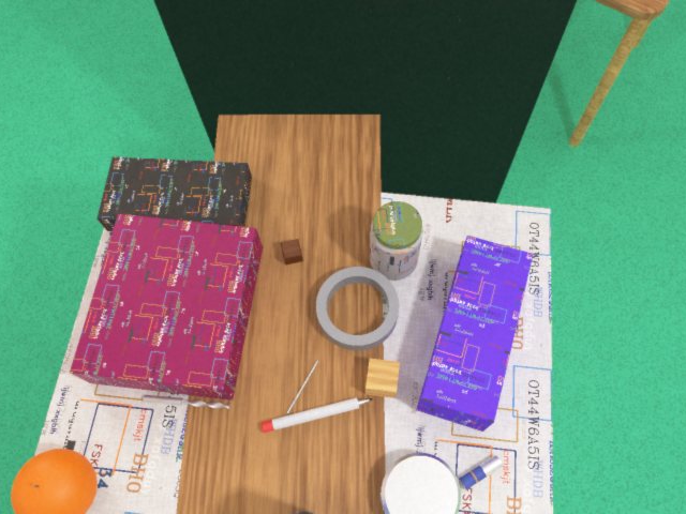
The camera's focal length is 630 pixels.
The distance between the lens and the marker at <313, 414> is 724 mm.
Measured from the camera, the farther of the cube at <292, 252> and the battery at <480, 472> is the cube.
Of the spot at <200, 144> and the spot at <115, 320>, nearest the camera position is the spot at <115, 320>.
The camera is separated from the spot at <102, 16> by 1802 mm.
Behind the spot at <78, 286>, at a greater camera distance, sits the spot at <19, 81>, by 243 mm.
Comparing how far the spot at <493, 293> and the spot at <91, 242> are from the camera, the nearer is the spot at <493, 293>.
